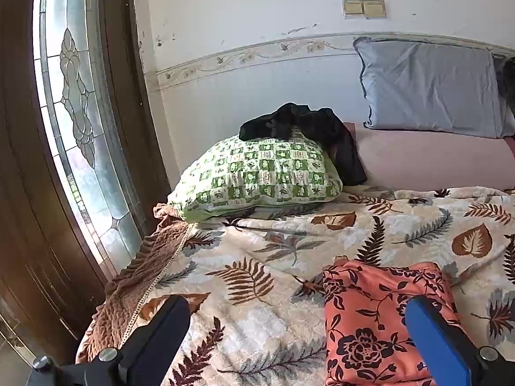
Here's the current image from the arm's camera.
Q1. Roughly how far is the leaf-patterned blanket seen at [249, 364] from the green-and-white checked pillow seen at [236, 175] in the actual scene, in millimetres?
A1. 532

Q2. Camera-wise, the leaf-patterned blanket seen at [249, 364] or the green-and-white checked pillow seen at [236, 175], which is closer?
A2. leaf-patterned blanket

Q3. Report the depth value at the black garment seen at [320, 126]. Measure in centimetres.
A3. 87.4

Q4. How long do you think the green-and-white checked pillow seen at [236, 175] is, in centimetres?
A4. 49.1

